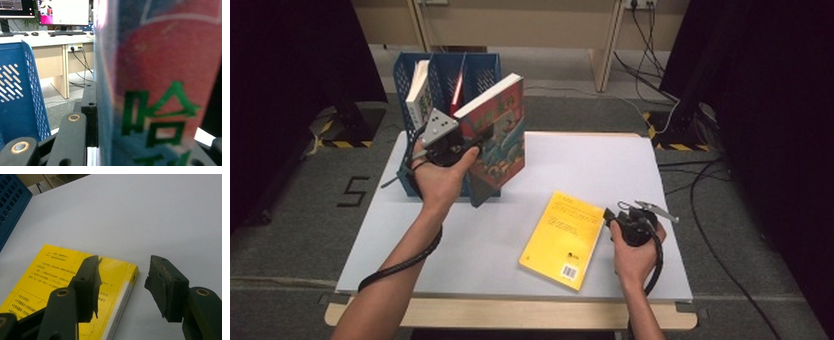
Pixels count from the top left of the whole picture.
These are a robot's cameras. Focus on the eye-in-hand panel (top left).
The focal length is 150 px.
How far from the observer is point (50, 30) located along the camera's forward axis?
6.465ft

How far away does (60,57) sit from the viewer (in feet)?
5.181

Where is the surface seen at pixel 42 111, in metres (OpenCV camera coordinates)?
(-0.137, 0.058, 0.290)

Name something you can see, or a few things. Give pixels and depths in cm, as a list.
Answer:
- rack divider (10, 90): 32.4 cm

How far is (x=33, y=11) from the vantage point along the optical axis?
1598 millimetres

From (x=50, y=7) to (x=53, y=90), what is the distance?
1.034 m

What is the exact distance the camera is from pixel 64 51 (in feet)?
5.112

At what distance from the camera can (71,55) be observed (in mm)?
1643

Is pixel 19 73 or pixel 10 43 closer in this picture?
pixel 10 43

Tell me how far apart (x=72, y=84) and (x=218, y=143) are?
7.210 feet

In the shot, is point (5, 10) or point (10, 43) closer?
point (10, 43)

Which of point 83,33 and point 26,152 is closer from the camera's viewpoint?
point 26,152

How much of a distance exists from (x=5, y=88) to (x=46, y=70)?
4.317 feet

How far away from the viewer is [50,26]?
6.357 feet

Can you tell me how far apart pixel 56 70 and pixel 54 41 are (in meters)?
0.314

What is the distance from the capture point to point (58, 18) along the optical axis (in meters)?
1.759

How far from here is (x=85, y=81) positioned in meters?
2.248

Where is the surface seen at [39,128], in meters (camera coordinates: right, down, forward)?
(-0.176, 0.113, 0.358)
